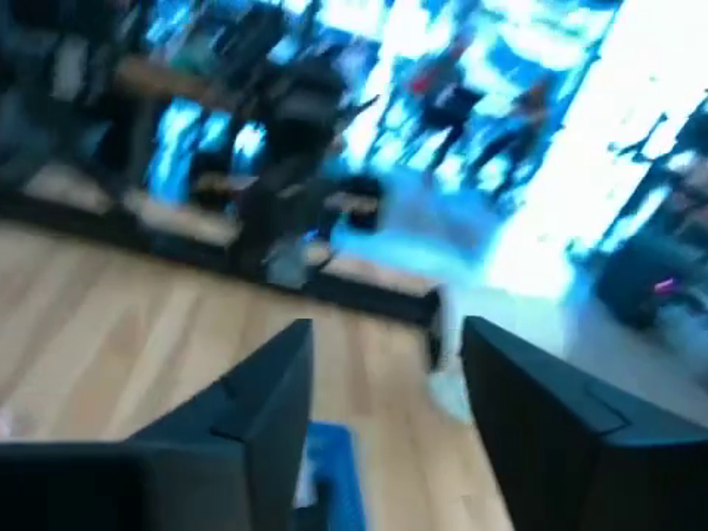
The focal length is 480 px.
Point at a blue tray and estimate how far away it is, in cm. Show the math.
Pixel: (332, 455)
Edges: (320, 479), (357, 473)
Apparent span = √((357 - 320)² + (479 - 473)²) = 37 px
Physical span ≈ 3.4 cm
Depth = focal length × physical span / apparent span = 480 × 3.4 / 37 = 44.1 cm
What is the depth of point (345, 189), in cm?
47.0
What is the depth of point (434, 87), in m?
3.677
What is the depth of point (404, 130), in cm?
379.0
